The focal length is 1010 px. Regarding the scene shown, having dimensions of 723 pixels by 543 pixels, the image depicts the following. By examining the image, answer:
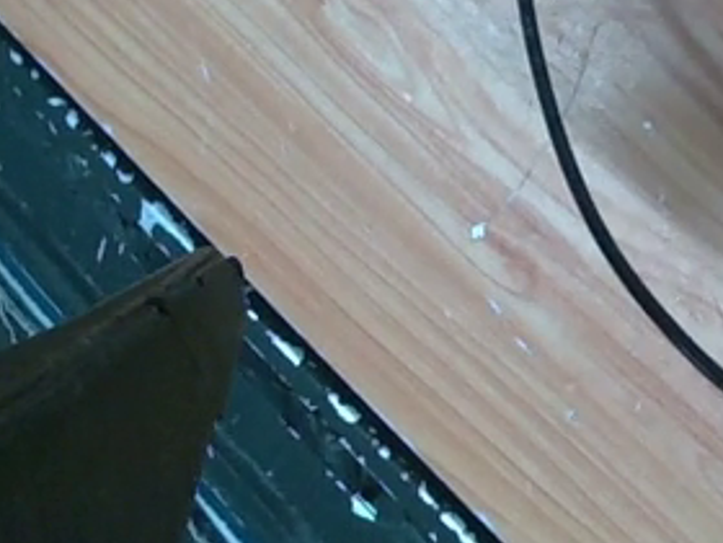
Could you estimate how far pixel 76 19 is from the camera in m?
0.271

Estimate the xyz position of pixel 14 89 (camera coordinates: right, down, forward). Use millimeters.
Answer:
(-99, -53, 304)

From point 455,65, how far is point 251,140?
0.206 feet

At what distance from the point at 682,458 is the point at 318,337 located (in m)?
0.092

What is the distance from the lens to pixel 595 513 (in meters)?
0.210

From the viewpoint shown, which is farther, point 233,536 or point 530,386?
point 233,536

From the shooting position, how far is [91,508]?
0.113 metres

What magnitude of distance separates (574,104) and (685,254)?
1.37 inches

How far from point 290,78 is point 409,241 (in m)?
0.046

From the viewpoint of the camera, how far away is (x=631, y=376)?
19.4 cm

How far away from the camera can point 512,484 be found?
8.74 inches

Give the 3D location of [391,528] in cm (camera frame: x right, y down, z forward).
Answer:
(0.8, 6.2, 25.6)

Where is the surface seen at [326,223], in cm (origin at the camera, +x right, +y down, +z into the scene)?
(-0.7, -1.1, 23.4)

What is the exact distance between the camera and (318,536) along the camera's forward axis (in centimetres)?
27.4

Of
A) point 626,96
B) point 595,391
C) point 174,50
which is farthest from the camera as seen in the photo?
point 174,50

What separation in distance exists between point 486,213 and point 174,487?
3.64 inches

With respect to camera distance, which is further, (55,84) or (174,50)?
(55,84)

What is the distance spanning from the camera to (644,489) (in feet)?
0.657

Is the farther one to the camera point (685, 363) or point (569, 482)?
point (569, 482)

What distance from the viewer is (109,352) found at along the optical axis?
0.115 m

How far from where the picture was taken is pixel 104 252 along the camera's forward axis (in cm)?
29.9

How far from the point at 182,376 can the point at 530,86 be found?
9.0 centimetres

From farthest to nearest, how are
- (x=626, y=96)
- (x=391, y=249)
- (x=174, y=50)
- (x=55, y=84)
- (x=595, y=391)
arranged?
1. (x=55, y=84)
2. (x=174, y=50)
3. (x=391, y=249)
4. (x=595, y=391)
5. (x=626, y=96)
